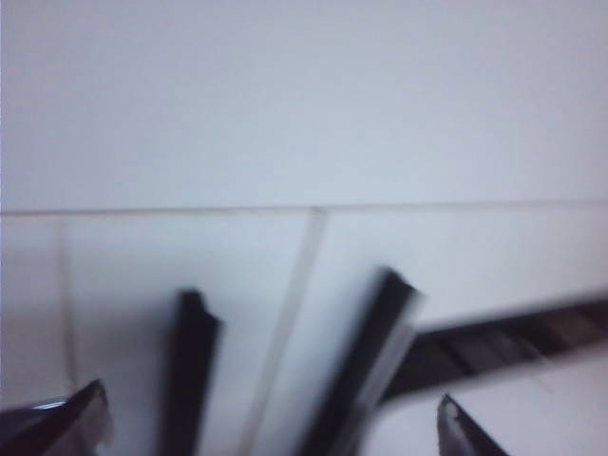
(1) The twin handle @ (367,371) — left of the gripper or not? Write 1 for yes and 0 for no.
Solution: 0
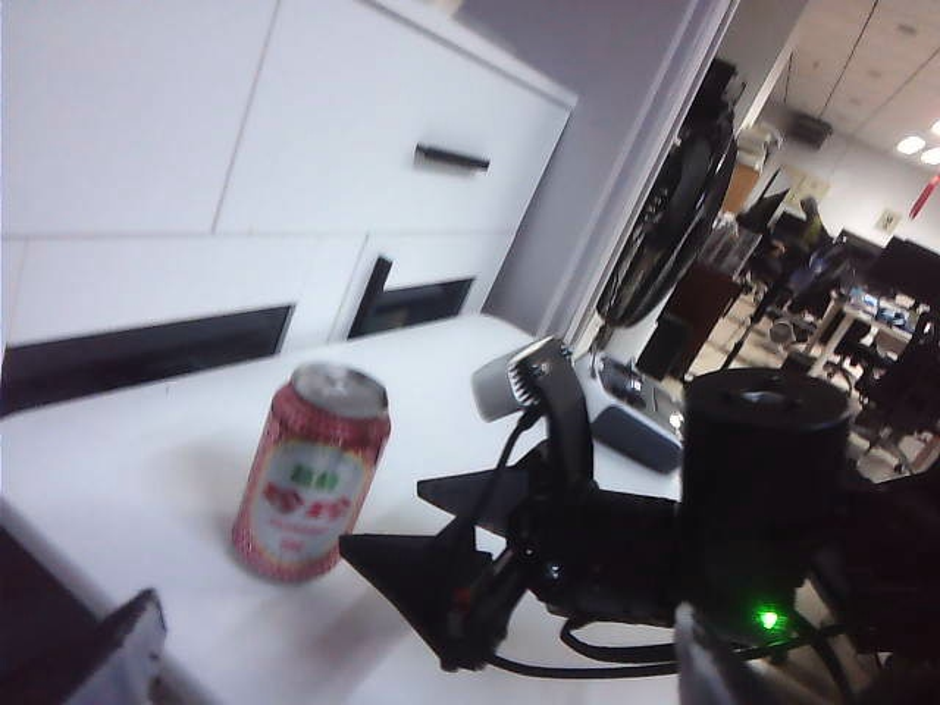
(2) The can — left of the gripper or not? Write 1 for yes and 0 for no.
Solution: 1
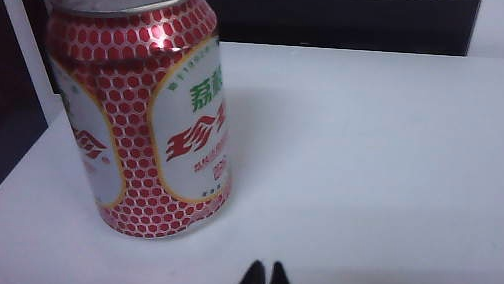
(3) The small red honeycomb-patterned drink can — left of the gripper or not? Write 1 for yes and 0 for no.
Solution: 1
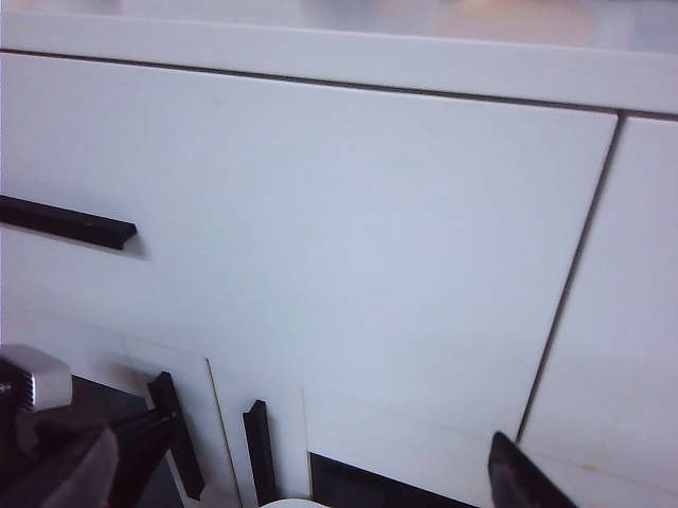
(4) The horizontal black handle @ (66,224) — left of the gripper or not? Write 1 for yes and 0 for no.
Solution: 1
